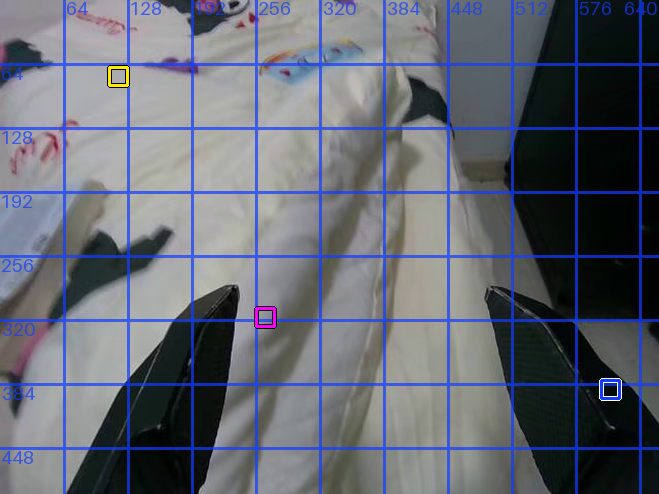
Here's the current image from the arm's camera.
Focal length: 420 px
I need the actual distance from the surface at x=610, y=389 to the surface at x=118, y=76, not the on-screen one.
About 48.4 centimeters apart.
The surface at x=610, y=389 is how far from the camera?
Roughly 7.0 centimeters from the viewpoint.
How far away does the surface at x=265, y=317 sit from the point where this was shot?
It's 18.8 centimeters away.
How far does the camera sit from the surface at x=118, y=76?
It's roughly 42.7 centimeters from the lens.
